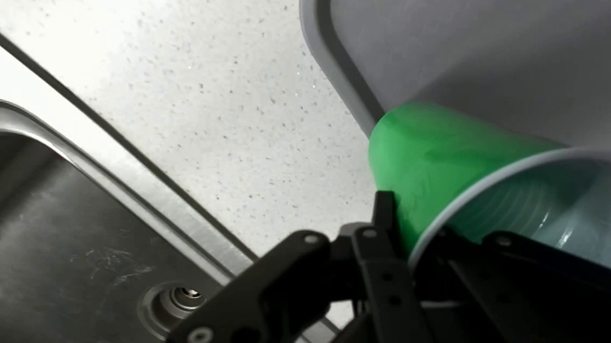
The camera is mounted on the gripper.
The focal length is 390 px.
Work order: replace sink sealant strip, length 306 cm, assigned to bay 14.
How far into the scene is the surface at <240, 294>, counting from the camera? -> 9.8 cm
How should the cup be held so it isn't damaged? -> Grip it gently around the side so that its wall isn't squeezed out of shape.
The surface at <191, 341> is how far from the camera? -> 8.3 cm
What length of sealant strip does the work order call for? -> 306 cm
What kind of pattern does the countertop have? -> Small grey speckles
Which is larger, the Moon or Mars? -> Mars is larger than the Moon.
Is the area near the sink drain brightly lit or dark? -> Fairly dark
